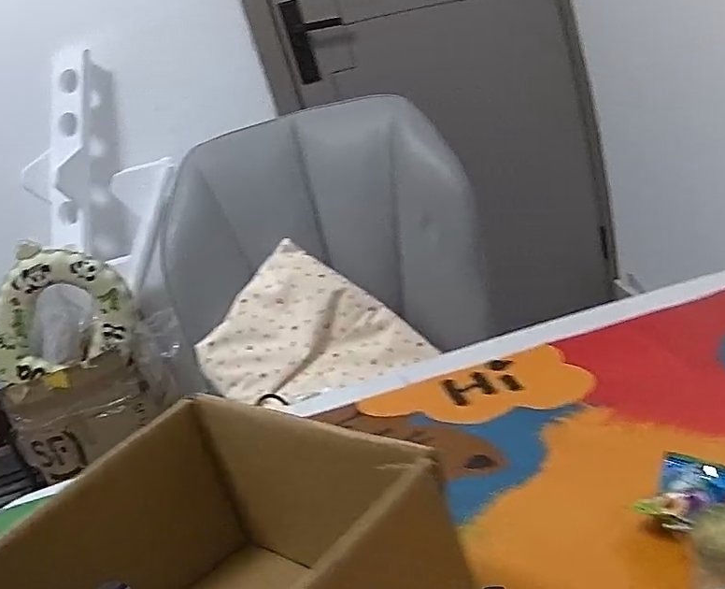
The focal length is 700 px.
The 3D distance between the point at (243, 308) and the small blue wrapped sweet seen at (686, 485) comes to 79 cm.
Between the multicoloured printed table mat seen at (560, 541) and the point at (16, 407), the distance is 165 cm.
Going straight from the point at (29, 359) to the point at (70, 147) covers 56 cm.
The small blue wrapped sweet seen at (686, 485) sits 30 cm from the camera.
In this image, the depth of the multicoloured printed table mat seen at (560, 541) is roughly 33 cm.
